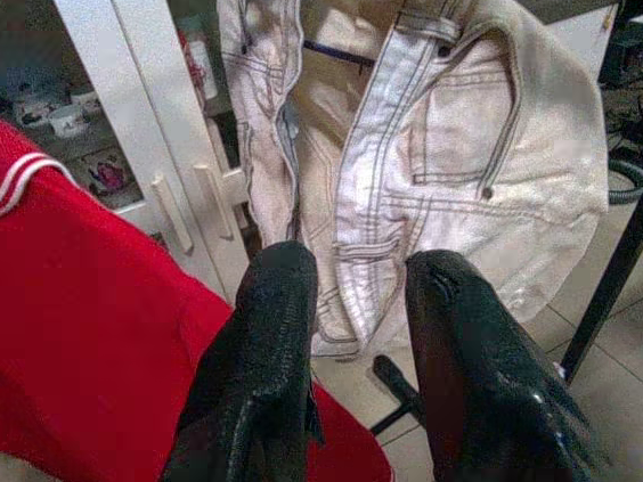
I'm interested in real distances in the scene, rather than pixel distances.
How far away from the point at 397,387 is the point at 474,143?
751 mm

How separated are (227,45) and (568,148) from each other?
29.8 centimetres

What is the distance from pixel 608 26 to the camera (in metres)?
0.93

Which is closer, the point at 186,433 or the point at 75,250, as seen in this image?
the point at 186,433

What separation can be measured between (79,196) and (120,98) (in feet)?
1.57

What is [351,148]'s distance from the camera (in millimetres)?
312

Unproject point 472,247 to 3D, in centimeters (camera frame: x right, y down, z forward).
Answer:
(10.4, 0.5, 32.1)

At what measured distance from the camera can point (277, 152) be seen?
0.40 metres

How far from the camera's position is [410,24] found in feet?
0.93

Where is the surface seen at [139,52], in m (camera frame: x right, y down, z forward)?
(-0.241, -0.250, 0.610)

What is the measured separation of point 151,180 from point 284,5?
0.47 meters

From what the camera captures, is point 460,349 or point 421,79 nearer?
point 460,349

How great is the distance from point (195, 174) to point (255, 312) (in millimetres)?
718

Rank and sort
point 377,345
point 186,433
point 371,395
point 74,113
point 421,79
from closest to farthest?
point 186,433
point 421,79
point 377,345
point 74,113
point 371,395

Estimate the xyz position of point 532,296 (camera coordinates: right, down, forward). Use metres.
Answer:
(0.169, 0.044, 0.370)

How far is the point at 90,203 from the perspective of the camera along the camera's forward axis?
0.722 feet

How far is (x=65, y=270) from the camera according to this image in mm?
225

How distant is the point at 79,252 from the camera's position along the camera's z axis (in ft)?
0.73

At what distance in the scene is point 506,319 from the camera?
0.07 metres

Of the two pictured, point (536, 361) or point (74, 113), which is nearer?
point (536, 361)

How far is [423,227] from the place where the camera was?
31.7cm

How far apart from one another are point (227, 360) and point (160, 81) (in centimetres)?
66.1

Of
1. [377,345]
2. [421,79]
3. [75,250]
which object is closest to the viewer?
[75,250]
